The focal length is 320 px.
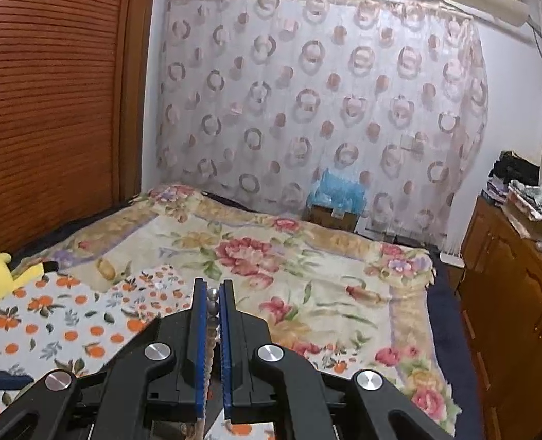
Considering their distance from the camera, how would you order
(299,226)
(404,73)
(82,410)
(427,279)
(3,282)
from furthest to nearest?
1. (404,73)
2. (299,226)
3. (427,279)
4. (3,282)
5. (82,410)

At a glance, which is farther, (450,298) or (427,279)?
(427,279)

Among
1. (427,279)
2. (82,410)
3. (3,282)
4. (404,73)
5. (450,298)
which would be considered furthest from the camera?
(404,73)

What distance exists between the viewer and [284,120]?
202.5 centimetres

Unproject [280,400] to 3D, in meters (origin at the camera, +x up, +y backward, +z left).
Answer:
(-0.044, -0.068, -0.004)

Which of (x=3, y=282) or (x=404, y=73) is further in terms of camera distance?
(x=404, y=73)

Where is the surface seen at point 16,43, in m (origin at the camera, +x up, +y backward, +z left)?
(0.548, -0.616, 0.745)

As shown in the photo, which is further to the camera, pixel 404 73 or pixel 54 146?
pixel 404 73

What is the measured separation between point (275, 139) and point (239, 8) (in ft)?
3.13

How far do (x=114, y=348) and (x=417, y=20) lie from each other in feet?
7.21

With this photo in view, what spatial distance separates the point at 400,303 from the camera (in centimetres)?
106.2

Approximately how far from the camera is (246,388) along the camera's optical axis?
0.07 m

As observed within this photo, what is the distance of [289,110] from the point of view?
1.99m

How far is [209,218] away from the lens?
1.44 meters

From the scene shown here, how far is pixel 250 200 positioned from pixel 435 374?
1758mm

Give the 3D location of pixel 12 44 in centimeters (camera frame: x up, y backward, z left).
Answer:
(53.9, -60.4, 74.8)

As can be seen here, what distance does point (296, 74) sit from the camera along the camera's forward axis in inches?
74.69

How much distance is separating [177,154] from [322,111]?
3.666 ft

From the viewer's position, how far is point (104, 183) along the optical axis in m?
1.27

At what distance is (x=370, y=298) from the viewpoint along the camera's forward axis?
3.479 feet

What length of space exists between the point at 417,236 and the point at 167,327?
85.14 inches

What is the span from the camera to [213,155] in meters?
2.22

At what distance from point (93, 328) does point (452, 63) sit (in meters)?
2.19
